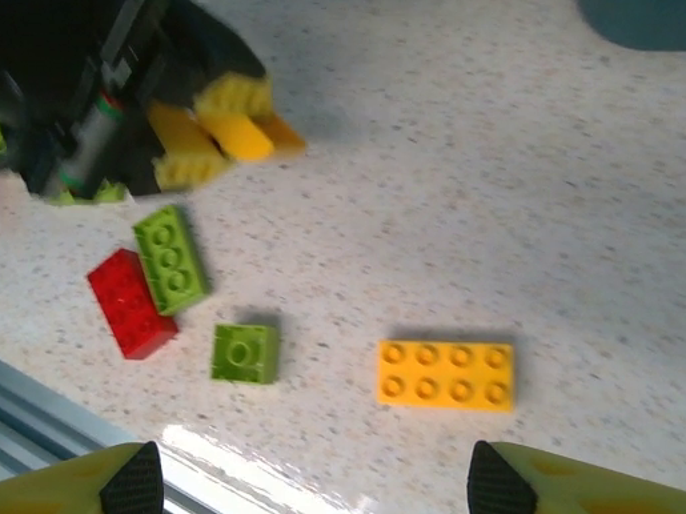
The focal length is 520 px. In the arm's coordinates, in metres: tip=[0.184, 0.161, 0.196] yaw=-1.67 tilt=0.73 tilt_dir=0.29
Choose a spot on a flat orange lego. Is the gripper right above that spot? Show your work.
Flat orange lego: pixel (445, 373)
Spot straight below the gripper: (431, 410)
Error right in the image: about 0.010 m
Error up in the image: about 0.018 m
Image right, in the arm's axes = (cos(yaw), sin(yaw)) = (cos(-1.67), sin(-1.67)) = (-0.099, -0.995)
Image up, in the arm's axes = (-sin(yaw), cos(yaw)) = (0.995, -0.099)
Move = error right * image right + error up * image up = 0.010 * (-0.099, -0.995) + 0.018 * (0.995, -0.099) = (0.017, -0.012) m
Goal = tip + move = (0.184, 0.161) + (0.017, -0.012) = (0.201, 0.149) m
Length of the move = sqrt(0.017^2 + (-0.012)^2) = 0.021 m
Lined up (within 0.02 m)? 0.021 >= 0.02, so no
